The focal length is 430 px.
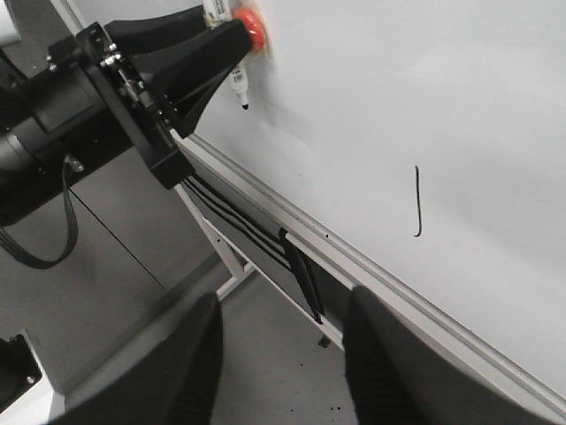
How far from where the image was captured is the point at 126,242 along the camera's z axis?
118.4 centimetres

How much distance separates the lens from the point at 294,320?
1.334 m

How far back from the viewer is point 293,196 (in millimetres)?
442

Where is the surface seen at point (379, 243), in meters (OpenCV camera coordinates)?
(0.076, 0.033, 0.354)

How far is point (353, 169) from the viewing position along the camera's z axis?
0.304m

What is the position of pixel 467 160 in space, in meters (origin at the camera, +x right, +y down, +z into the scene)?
(0.088, -0.021, 0.212)

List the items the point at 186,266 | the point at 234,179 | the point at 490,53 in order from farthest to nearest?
the point at 186,266 → the point at 234,179 → the point at 490,53

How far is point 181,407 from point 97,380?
1.520m

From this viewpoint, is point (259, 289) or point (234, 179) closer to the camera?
point (234, 179)

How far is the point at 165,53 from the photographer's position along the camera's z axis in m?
0.239

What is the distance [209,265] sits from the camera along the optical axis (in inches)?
57.05

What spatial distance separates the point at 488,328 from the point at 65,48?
323 millimetres

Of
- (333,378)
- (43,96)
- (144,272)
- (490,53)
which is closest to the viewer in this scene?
(490,53)

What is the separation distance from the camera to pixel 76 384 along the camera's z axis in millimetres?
1375

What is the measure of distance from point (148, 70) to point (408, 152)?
0.148m

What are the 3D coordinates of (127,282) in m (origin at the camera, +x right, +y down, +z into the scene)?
(-0.463, 0.229, 1.267)

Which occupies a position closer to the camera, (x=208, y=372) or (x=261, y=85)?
(x=208, y=372)

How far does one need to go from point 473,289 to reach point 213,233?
0.950m

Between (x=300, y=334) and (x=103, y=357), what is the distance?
633mm

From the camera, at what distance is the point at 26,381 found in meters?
0.504

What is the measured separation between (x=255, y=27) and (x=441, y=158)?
0.140 m

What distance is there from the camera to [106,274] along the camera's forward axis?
1.203 m
